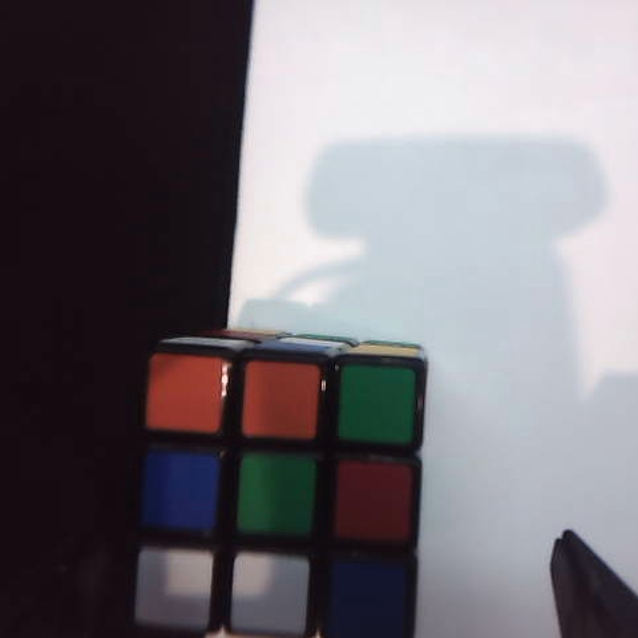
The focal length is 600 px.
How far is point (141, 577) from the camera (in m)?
0.12
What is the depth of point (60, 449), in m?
0.18
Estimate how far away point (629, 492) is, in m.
0.17
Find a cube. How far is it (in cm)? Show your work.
Position in the image: (277, 504)
Edges: (275, 535), (280, 454)
Apparent span = √((280 - 275)² + (535 - 454)²) = 81 px
True span ≈ 1.6 cm
Distance from the camera = focal length × true span / apparent span = 600 × 1.6 / 81 = 11.9 cm
